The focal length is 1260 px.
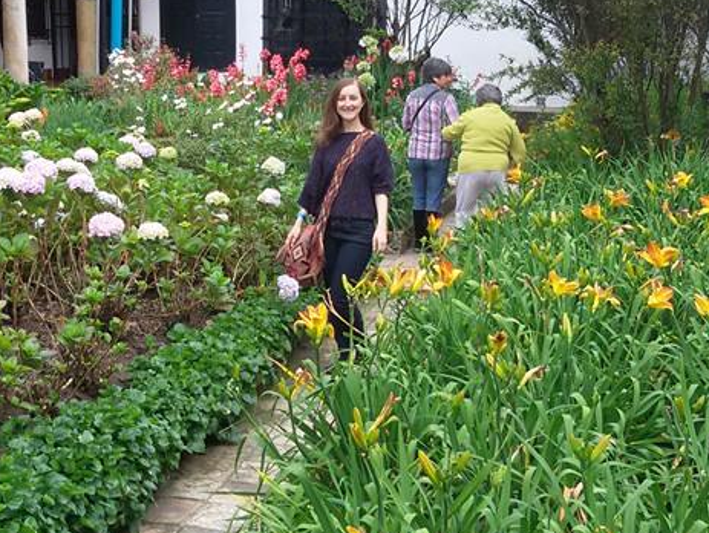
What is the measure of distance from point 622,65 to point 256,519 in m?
6.41

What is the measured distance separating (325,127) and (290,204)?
158 cm

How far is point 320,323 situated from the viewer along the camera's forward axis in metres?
3.64

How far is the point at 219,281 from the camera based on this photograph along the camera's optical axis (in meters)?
6.05

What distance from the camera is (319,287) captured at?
602 cm

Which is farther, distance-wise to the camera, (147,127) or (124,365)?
(147,127)

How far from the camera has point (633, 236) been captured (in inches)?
217

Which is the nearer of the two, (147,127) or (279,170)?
(279,170)

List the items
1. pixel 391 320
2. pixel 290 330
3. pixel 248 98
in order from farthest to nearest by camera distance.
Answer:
pixel 248 98 > pixel 290 330 > pixel 391 320

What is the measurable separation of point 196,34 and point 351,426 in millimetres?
17147

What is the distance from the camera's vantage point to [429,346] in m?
4.10

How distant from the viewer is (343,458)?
3.37m

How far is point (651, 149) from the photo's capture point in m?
7.73

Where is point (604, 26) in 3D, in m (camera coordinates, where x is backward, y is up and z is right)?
(-8.67, 1.64, 1.70)

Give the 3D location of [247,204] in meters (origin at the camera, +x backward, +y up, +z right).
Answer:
(-7.14, 0.35, -0.61)

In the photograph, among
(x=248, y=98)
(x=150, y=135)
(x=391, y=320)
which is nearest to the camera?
(x=391, y=320)

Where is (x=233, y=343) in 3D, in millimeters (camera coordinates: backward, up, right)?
(-5512, -339, -530)

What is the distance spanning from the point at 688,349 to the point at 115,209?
3.11m

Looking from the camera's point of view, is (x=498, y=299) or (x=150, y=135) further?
(x=150, y=135)

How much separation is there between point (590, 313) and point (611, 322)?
0.09 metres

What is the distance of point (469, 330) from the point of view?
13.6 ft

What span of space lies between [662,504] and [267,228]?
175 inches

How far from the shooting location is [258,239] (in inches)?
271
